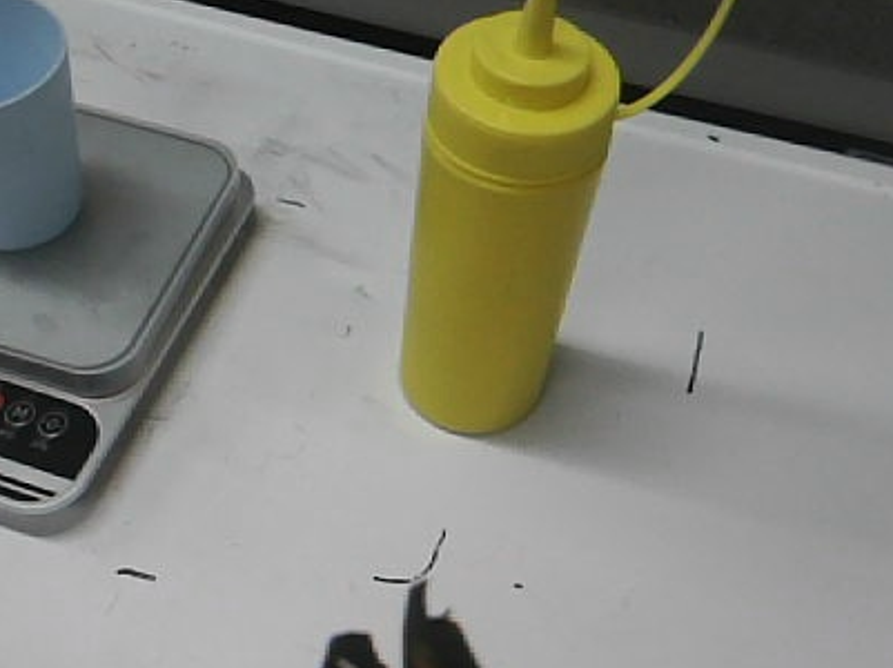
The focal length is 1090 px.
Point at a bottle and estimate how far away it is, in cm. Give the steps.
Pixel: (526, 87)
Endpoints: (420, 181), (590, 208)
Size in pixels = sqrt((590 - 420)**2 + (208 - 181)**2) = 172 px
Real size ~ 5.7 cm
Depth = focal length * real size / size in pixels = 1090 * 5.7 / 172 = 36.1 cm
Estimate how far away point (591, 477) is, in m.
0.457
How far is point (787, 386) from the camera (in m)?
0.492
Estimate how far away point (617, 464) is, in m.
0.462
